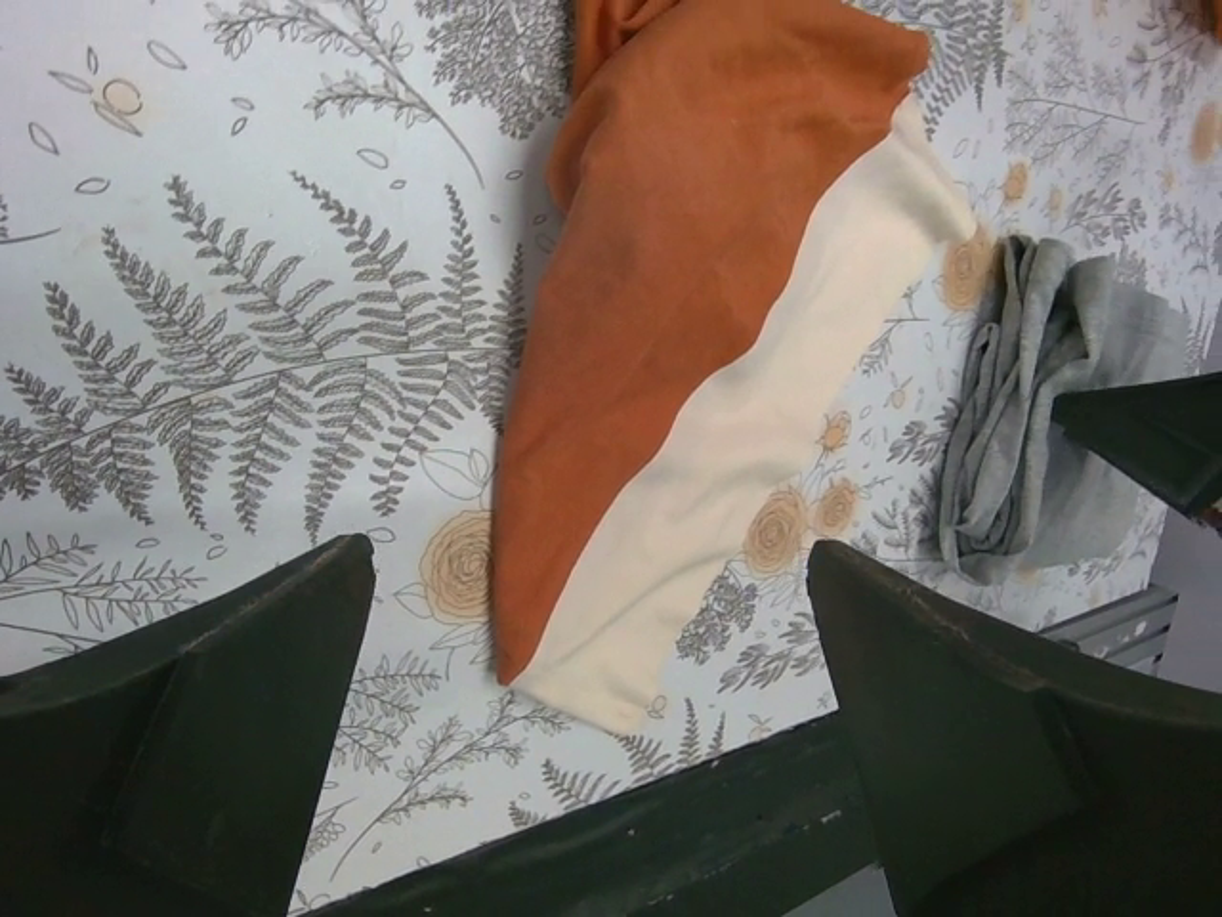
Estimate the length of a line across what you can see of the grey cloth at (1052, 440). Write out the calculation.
Real span: about 15.9 cm
Edges: (1015, 569), (1106, 258)
Span in the image = sqrt((1106 - 1015)^2 + (569 - 258)^2) = 324 px
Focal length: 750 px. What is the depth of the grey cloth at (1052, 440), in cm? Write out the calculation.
Distance = focal length * real span / span in the image = 750 * 15.9 / 324 = 36.8 cm
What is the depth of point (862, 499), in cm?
36.9
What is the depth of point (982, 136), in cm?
35.8
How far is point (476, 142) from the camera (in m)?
0.219
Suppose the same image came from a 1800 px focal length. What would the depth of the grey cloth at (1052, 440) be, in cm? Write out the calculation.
Distance = focal length * real span / span in the image = 1800 * 15.9 / 324 = 88.3 cm
